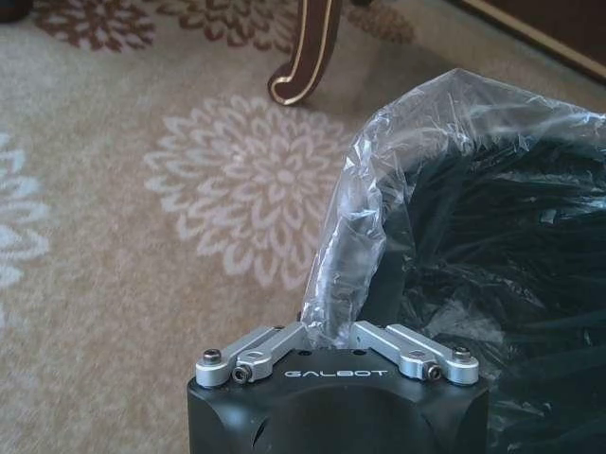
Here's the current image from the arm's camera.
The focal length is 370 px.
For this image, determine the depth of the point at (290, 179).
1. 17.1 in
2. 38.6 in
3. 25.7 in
3.
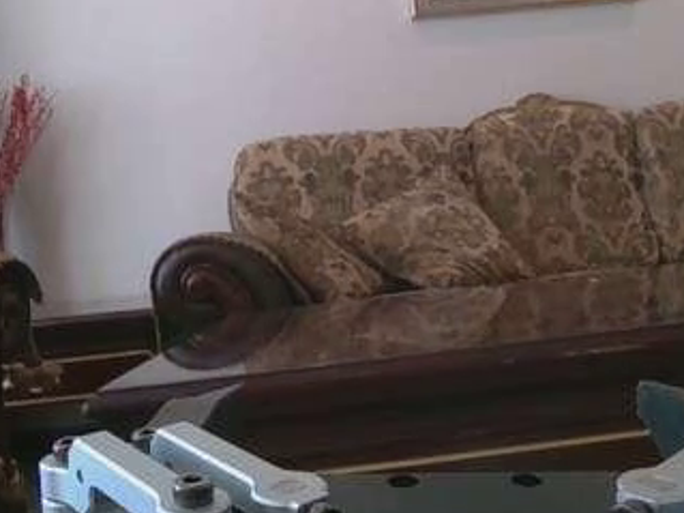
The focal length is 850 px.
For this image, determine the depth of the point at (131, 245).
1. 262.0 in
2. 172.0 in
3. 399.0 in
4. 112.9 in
4.
